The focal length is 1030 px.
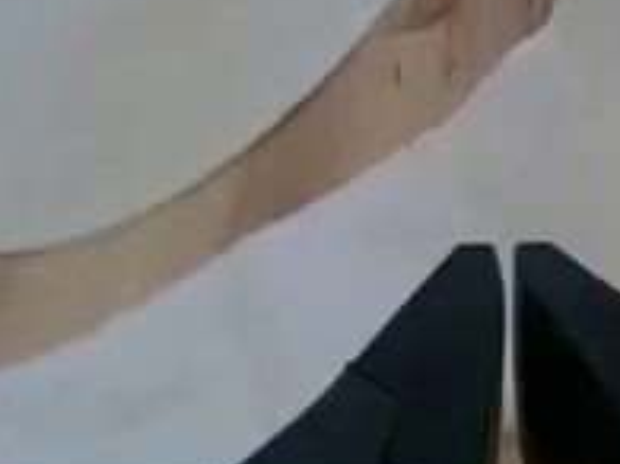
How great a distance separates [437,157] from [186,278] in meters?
0.110

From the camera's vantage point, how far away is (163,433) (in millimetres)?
376

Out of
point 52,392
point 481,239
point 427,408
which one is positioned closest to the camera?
point 427,408

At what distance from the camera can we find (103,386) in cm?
40.3

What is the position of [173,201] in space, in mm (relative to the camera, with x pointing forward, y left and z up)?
(434, 55, 13)

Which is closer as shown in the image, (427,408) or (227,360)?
(427,408)

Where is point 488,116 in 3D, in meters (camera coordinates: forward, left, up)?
(0.358, -0.063, 0.041)

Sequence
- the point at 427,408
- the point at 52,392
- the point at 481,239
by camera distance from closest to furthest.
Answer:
the point at 427,408
the point at 481,239
the point at 52,392

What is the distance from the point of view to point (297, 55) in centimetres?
43.8

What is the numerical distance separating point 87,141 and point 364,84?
0.144 meters

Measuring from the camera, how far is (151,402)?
0.387m

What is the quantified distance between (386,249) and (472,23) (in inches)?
3.97

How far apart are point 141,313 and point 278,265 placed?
0.061 metres

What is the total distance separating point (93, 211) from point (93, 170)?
0.025 meters

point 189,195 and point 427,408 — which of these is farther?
point 189,195

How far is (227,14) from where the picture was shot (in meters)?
0.480

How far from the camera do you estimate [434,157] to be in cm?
37.1

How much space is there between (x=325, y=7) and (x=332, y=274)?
0.442ft

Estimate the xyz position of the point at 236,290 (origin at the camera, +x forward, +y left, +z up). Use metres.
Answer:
(0.391, 0.026, -0.021)

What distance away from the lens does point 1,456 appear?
41.3 cm

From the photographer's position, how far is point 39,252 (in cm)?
46.3

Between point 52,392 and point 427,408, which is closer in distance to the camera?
point 427,408

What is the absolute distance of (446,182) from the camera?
360mm
